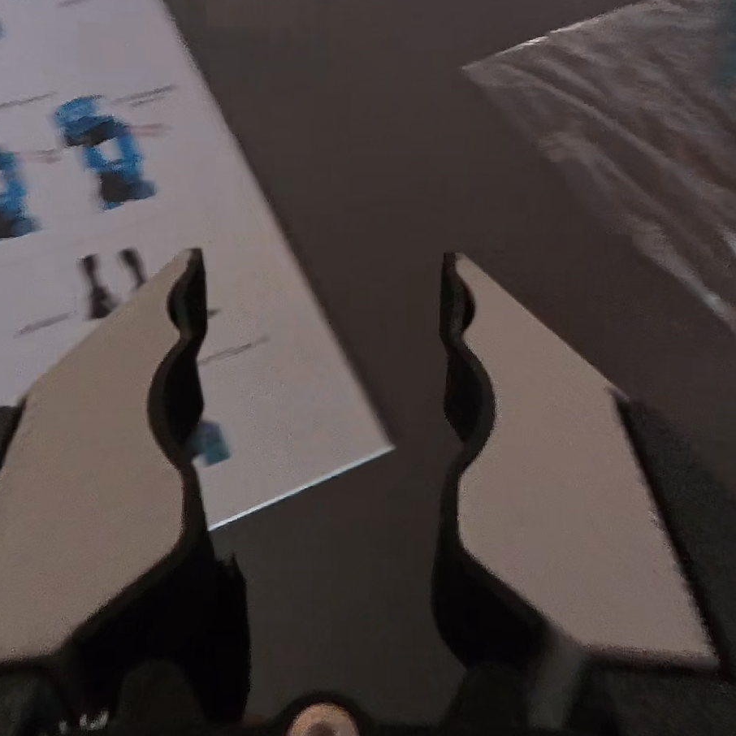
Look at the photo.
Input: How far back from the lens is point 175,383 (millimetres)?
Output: About 97mm
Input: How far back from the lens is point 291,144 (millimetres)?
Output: About 229mm
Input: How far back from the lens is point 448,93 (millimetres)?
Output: About 248mm
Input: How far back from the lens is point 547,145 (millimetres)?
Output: About 243mm
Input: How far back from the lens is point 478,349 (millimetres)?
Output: About 104mm
